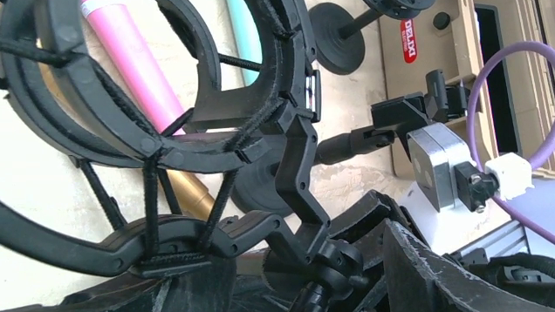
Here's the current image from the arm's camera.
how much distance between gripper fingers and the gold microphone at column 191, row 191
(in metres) 0.237
